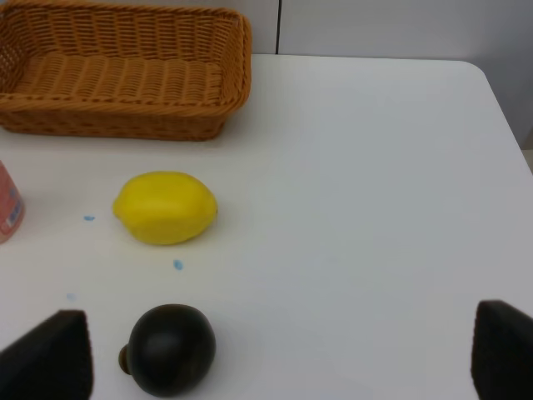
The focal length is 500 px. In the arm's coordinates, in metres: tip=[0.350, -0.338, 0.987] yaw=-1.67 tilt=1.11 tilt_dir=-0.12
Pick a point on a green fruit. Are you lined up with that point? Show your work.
Green fruit: at (171, 348)
Spot straight below the gripper: below the image
Error right in the image ≈ -0.061 m
Error up in the image ≈ 0.092 m
Image right, in the arm's axes = (cos(yaw), sin(yaw)) = (cos(-1.67), sin(-1.67)) = (-0.099, -0.995)
Image up, in the arm's axes = (-sin(yaw), cos(yaw)) = (0.995, -0.099)
Move = error right · image right + error up · image up = -0.061 · (-0.099, -0.995) + 0.092 · (0.995, -0.099) = (0.098, 0.052) m
New position = tip + move = (0.350, -0.338) + (0.098, 0.052) = (0.448, -0.286) m
Length of the move = √(0.098² + 0.052²) = 0.111 m
Lined up (within 0.02 m)? 0.111 ≥ 0.02, so no
